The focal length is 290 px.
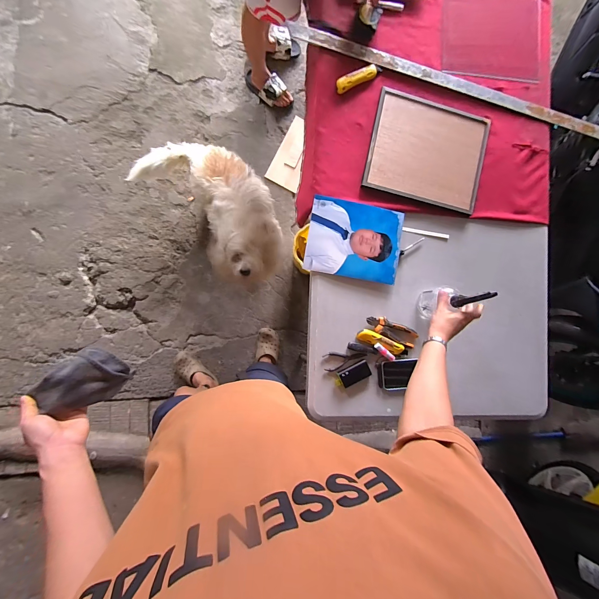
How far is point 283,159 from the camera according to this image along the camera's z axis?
4.789 feet

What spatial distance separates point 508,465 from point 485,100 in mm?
1756

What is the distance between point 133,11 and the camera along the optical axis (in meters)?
1.40

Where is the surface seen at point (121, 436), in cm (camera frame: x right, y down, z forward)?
(-84.2, 65.0, 135.7)

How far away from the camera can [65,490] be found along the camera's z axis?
0.41m

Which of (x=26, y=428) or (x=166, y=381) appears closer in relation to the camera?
(x=26, y=428)

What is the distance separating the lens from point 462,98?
32.55 inches

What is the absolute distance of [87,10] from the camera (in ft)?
4.49

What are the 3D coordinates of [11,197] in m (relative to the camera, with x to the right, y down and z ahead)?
(-1.339, -0.475, 1.328)

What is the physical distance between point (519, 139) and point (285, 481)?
1.07 metres

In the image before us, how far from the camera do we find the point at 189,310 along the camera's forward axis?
4.628 feet

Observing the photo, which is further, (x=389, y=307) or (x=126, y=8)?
(x=126, y=8)

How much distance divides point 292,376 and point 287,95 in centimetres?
141.6

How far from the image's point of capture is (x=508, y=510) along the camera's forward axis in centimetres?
27.2

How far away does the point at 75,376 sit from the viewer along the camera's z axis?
49.1 cm

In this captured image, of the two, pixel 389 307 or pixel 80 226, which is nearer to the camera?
pixel 389 307

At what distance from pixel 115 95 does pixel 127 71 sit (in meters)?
0.14

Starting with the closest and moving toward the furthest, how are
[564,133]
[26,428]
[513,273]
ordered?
[26,428] < [513,273] < [564,133]

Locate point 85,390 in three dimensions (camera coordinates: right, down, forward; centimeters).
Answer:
(-38.0, 16.1, 50.9)

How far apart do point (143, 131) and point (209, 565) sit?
5.647 ft

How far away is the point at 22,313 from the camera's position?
131.0 cm

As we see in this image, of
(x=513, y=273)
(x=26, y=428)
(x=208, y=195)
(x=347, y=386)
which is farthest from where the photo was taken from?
(x=208, y=195)

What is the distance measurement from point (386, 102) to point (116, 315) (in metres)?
1.41
